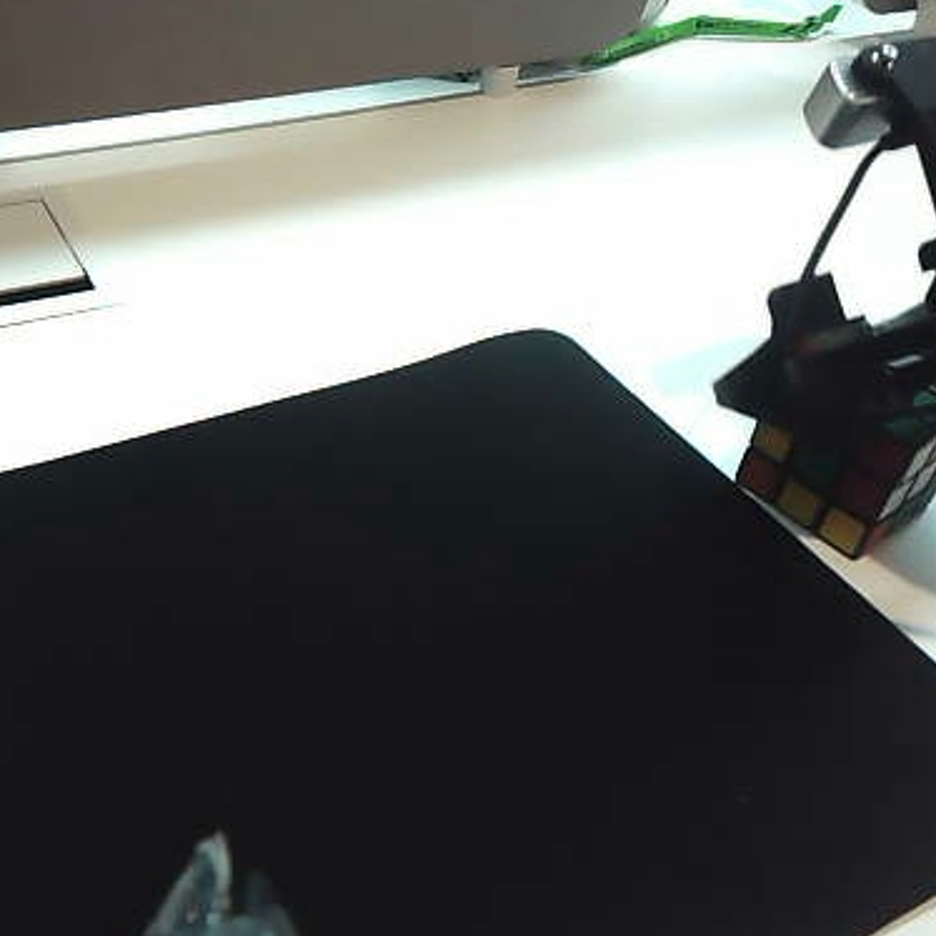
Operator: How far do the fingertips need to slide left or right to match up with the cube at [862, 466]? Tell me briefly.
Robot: It's 20.0 cm right.
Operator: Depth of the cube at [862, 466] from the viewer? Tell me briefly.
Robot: Maybe 41.8 cm.
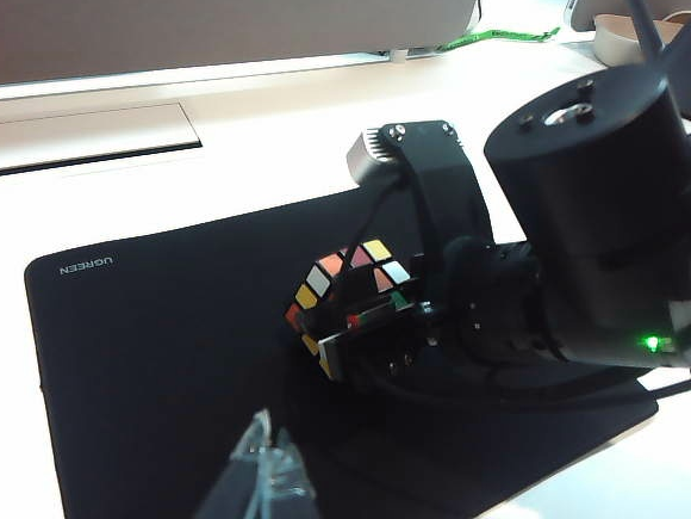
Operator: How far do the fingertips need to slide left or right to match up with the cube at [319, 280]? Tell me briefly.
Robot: It's 0.7 cm right.
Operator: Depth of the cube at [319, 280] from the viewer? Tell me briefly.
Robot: Maybe 31.8 cm.
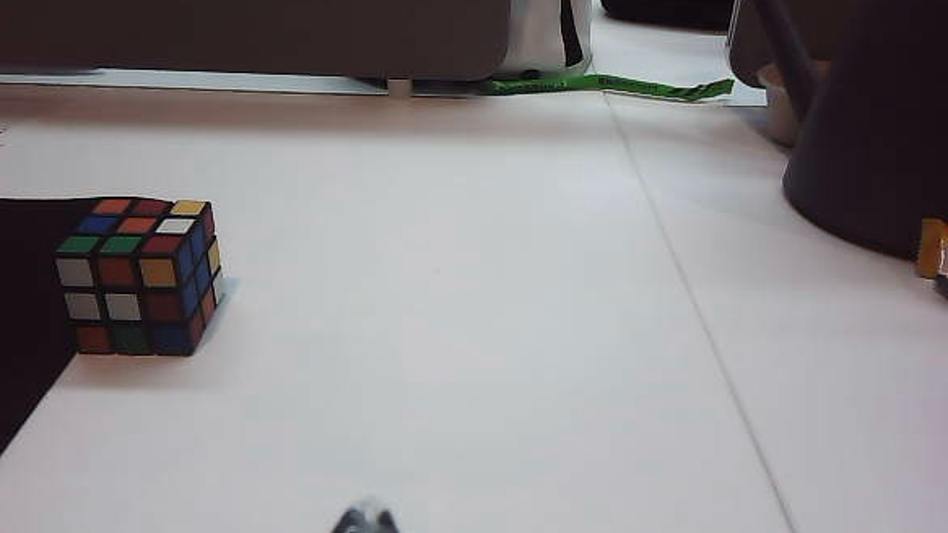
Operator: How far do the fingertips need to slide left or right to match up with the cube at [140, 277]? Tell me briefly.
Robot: It's 13.4 cm left.
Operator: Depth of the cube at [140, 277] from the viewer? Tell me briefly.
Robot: Maybe 34.6 cm.
